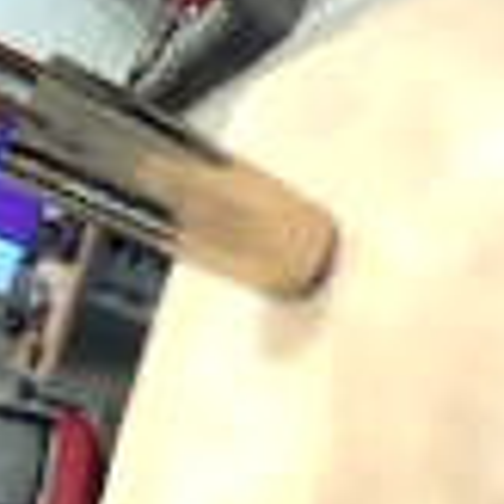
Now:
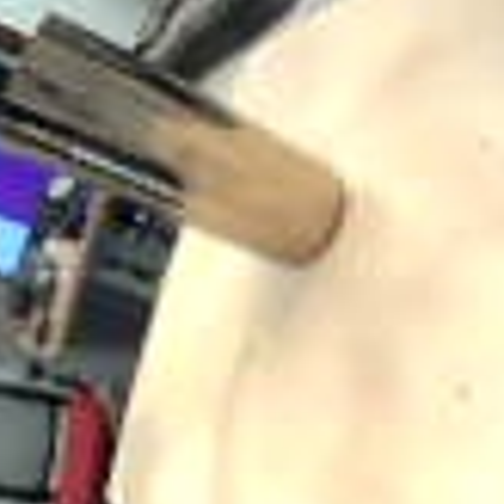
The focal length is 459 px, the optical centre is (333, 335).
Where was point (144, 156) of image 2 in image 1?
[138, 193]
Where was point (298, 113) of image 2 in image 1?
[290, 152]
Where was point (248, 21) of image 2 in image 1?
[245, 48]
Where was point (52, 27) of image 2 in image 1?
[53, 64]
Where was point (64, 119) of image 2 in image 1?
[63, 156]
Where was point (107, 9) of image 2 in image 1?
[105, 32]
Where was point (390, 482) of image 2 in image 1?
out of view
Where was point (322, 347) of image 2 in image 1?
[315, 381]
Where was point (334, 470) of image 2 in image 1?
[327, 503]
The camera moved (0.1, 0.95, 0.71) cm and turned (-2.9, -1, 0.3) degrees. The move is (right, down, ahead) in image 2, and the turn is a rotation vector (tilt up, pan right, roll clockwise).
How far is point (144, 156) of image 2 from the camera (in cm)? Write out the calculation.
In image 1: (138, 193)
Lens distortion: too large to triangulate
Estimated depth ~ 29.7 cm
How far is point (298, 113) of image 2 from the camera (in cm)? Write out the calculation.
In image 1: (290, 152)
Lens distortion: too large to triangulate
Estimated depth ~ 52.5 cm
